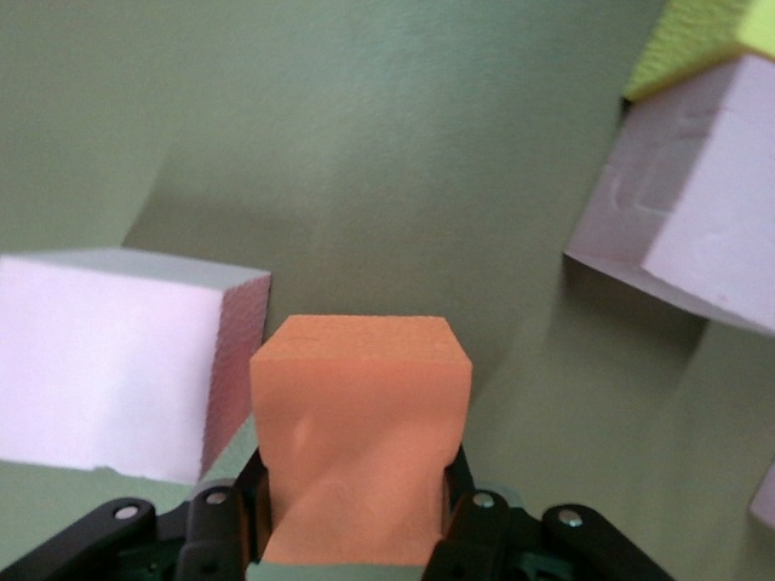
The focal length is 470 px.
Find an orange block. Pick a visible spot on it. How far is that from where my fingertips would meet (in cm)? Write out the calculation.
Where the fingertips would meet: at (361, 473), depth ≈ 16.4 cm
Orange block: at (361, 396), depth ≈ 12.5 cm
Forward = object depth − fingertip depth = 12.5 − 16.4 = -3.9 cm
Right of the fingertips ≈ 0.2 cm
Down from the fingertips ≈ -3.5 cm
Straight-line distance = √(forward² + right² + down²) = √((-3.9)² + 0.2² + (-3.5)²) = 5.2 cm
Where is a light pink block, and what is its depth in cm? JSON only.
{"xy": [127, 345], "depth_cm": 13.1}
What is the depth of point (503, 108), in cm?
18.2
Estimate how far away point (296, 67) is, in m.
0.178
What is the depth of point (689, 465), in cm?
20.5
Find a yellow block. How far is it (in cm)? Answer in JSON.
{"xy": [700, 33], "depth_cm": 14.2}
